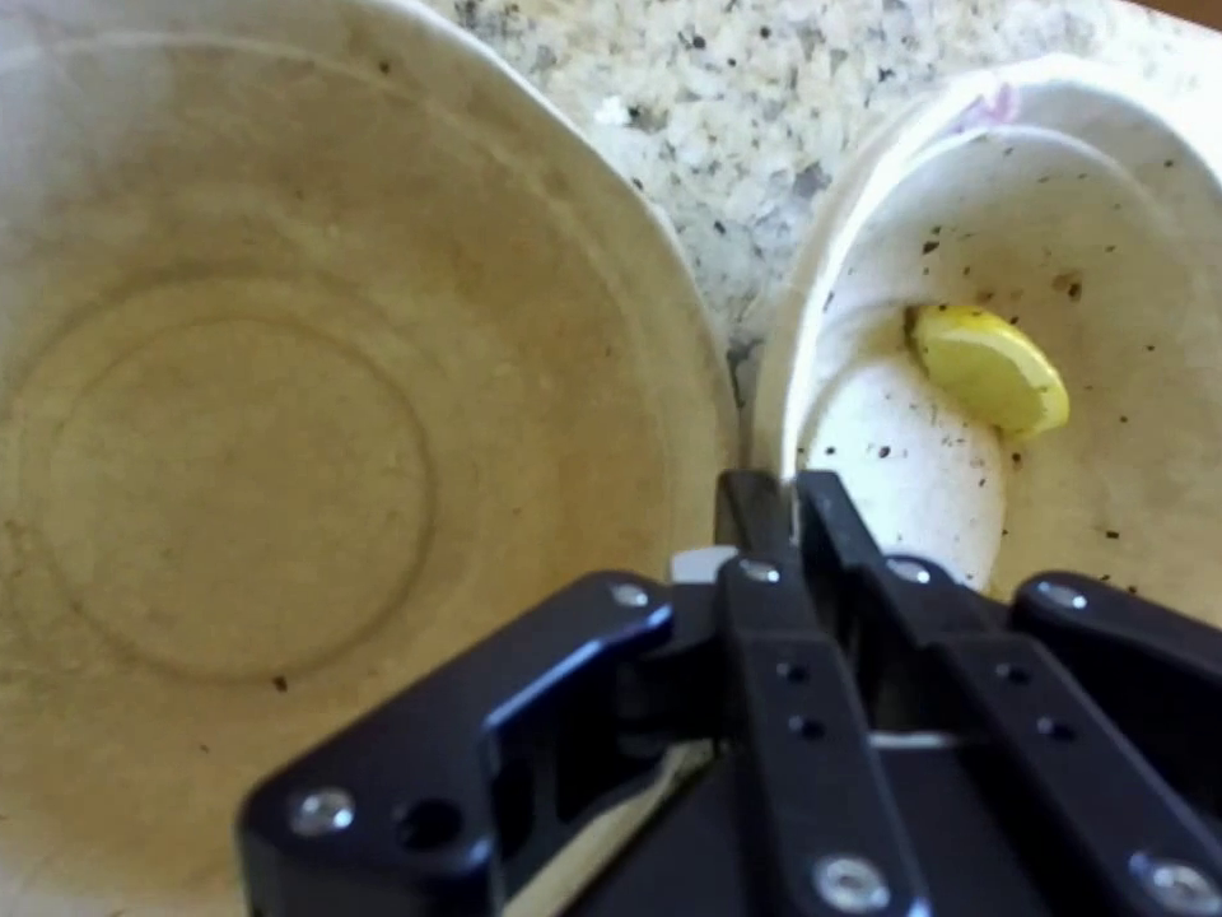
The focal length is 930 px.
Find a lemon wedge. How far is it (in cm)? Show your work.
Position in the image: (997, 372)
Endpoints: (915, 307), (1058, 426)
Apparent size = √((1058 − 915)² + (426 − 307)²) = 186 px
Real size ≈ 5.5 cm
Distance = focal length × real size ÷ apparent size = 930 × 5.5 ÷ 186 = 27.5 cm
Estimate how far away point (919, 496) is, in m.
0.271
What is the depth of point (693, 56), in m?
0.267
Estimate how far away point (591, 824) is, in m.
0.114
